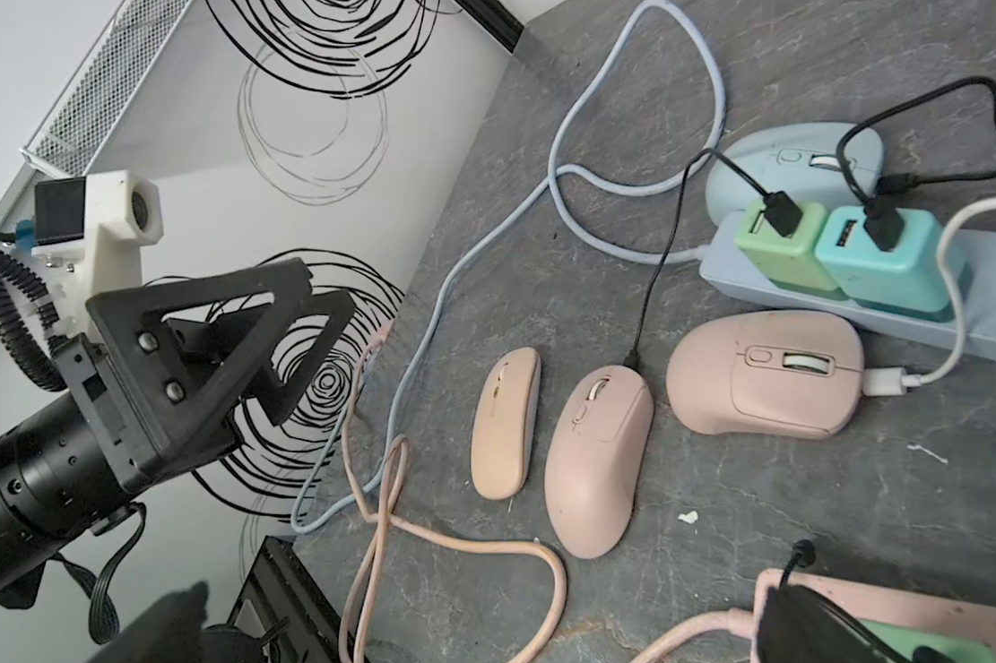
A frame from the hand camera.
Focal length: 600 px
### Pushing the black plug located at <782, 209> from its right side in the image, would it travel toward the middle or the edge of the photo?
the middle

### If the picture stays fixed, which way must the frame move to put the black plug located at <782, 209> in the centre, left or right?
right

